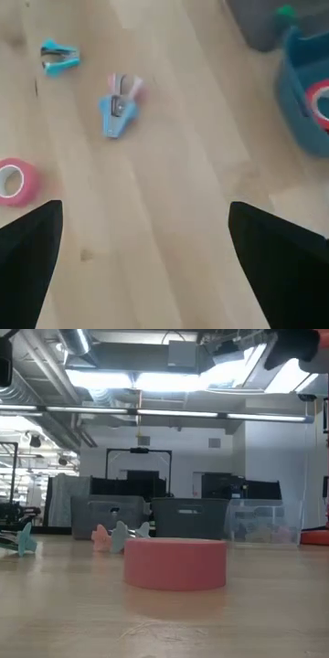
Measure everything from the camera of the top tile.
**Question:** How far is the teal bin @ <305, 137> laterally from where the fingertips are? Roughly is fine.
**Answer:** right by 19 cm

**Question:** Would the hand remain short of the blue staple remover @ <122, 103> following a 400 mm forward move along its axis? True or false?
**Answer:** false

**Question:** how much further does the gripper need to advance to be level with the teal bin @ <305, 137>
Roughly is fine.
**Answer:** around 21 cm

